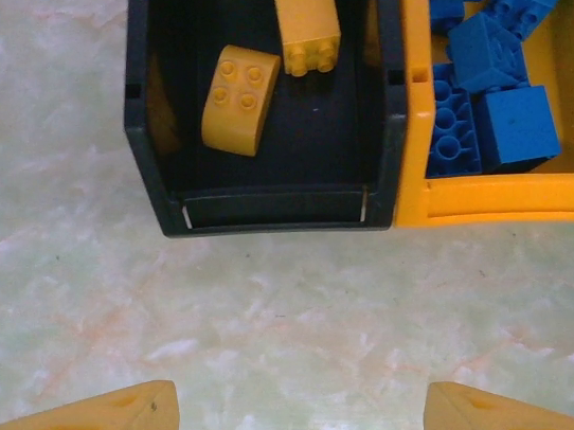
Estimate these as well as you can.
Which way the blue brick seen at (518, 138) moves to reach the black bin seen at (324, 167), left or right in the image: left.
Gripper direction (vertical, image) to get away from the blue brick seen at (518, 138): down.
